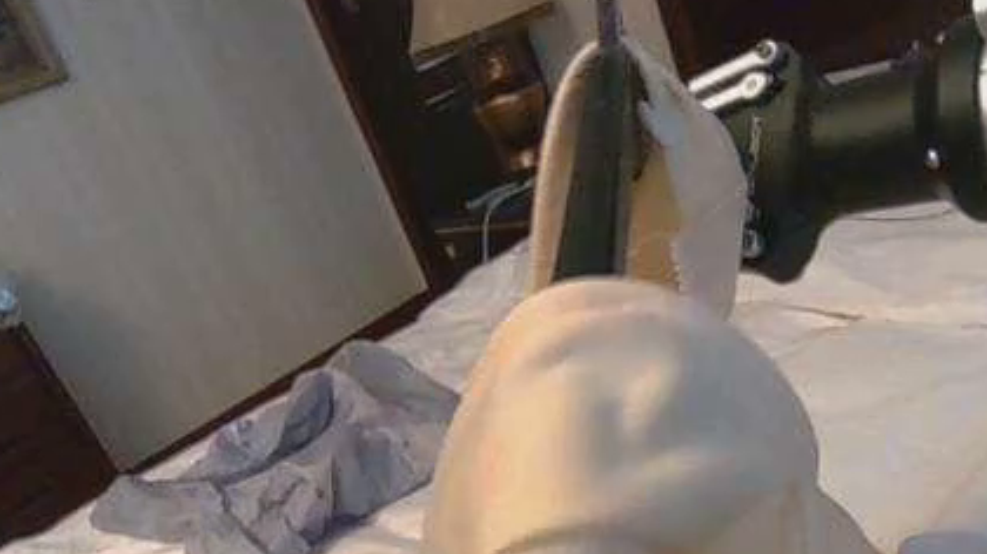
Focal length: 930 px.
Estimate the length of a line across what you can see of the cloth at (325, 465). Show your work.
True size: about 42.9 cm
Endpoints: (187, 547), (449, 392)
Size in the image = sqrt((449 - 187)^2 + (547 - 392)^2) = 304 px
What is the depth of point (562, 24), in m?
2.726
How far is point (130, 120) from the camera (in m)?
3.314
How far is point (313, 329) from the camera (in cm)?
384.0
